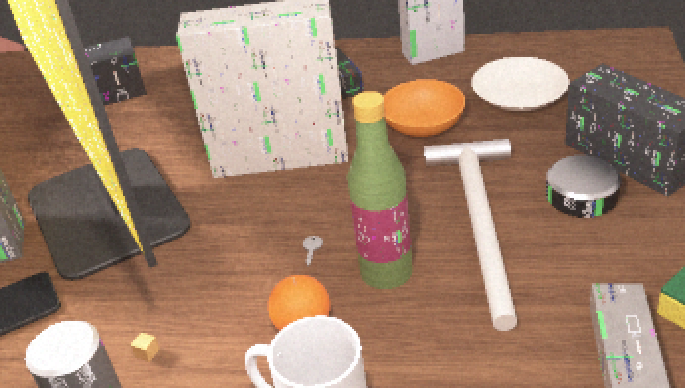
Okay, the hammer at <482, 218> versus point <24, 183>: which one's closer to the camera?
the hammer at <482, 218>
What's the distance from my viewpoint to the bottle at <379, 198> in centimeters?
approximately 84.4 cm
Is the distance from the camera to point <293, 143> greater than the distance to point <46, 359>? (Y/N)
Y
Quick check: how far is point <293, 143> from the bottle at <379, 198> in centimeters?
approximately 27.9 cm
Guess how far the monitor at <72, 194> is from the lens. In centimeters, please.
approximately 111.2 cm
From the camera, how far is point <579, 198> in centimeters?
approximately 96.1 cm
